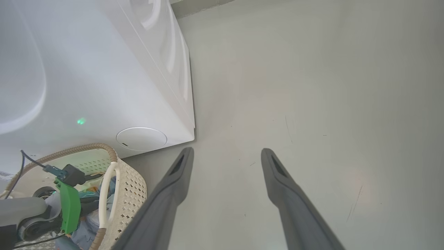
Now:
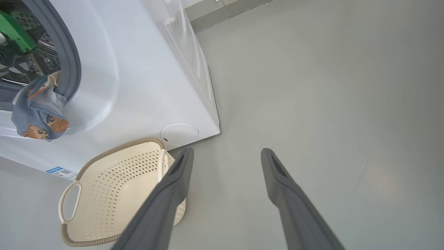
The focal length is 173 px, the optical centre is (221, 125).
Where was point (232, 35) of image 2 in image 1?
[221, 24]
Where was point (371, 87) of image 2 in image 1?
[370, 101]
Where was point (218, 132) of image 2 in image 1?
[191, 138]
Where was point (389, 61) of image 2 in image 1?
[390, 73]
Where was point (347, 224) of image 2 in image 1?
out of view
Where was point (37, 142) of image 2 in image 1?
out of view
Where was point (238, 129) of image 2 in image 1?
[215, 137]
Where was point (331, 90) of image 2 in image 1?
[325, 100]
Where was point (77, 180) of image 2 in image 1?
[8, 191]
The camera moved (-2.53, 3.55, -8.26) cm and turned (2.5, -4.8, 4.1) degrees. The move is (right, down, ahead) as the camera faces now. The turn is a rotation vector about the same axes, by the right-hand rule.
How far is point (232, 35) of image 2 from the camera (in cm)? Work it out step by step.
In image 1: (221, 24)
Lens distortion: small
Without the rotation = (221, 24) rotated by (-2.5, 4.8, -4.1) degrees = (229, 33)
Parallax in x = 229 - 232 = -3 px, too small to triangulate
Estimated depth ≈ 84.3 cm
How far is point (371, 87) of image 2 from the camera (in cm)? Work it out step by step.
In image 1: (370, 101)
Lens distortion: too large to triangulate
Estimated depth ≈ 45.4 cm
